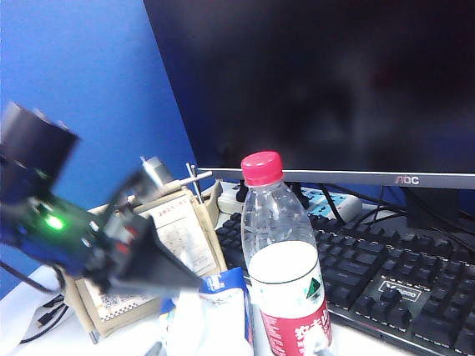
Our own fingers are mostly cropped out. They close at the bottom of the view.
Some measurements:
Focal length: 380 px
the keyboard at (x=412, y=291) lateral side vs the fingertips	Right.
the keyboard ahead of fingertips along the gripper's pointing direction	23.0 centimetres.
